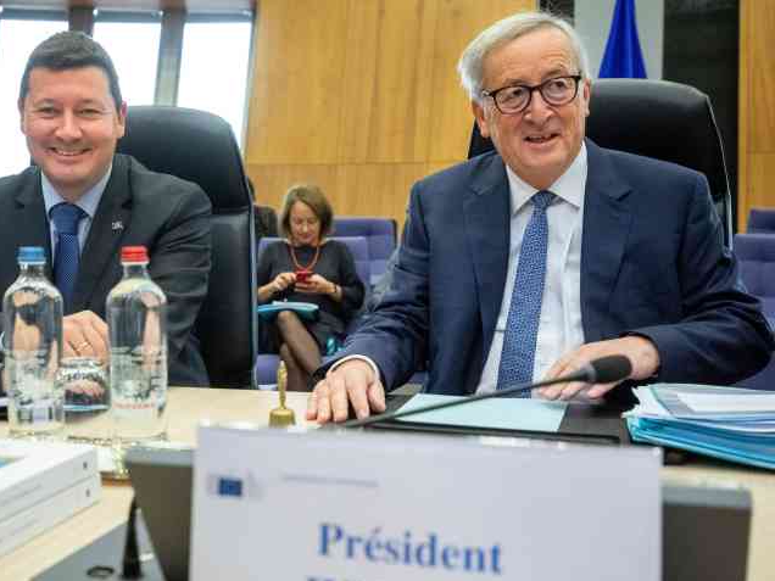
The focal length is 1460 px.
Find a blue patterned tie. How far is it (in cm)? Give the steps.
Pixel: (527, 300)
Edges: (514, 395), (544, 190)
Size in pixels = sqrt((544 - 514)**2 + (395 - 190)**2) = 207 px
Real size ~ 31.5 cm
Depth = focal length * real size / size in pixels = 1460 * 31.5 / 207 = 222.2 cm
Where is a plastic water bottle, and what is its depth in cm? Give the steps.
Pixel: (137, 356)
Edges: (122, 465), (137, 246)
Size in pixels = sqrt((137 - 122)**2 + (465 - 246)**2) = 220 px
Real size ~ 26.6 cm
Depth = focal length * real size / size in pixels = 1460 * 26.6 / 220 = 176.5 cm
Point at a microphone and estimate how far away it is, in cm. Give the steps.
Pixel: (583, 374)
Edges: (341, 425), (631, 364)
Size in pixels = sqrt((631 - 341)**2 + (425 - 364)**2) = 296 px
Real size ~ 31.8 cm
Depth = focal length * real size / size in pixels = 1460 * 31.8 / 296 = 156.9 cm
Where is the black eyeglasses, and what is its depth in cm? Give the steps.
Pixel: (524, 93)
Edges: (483, 95), (578, 87)
Size in pixels = sqrt((578 - 483)**2 + (95 - 87)**2) = 95 px
Real size ~ 14.5 cm
Depth = focal length * real size / size in pixels = 1460 * 14.5 / 95 = 222.8 cm
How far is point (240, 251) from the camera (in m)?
2.54
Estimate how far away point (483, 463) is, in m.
1.16
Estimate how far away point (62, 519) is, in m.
1.48
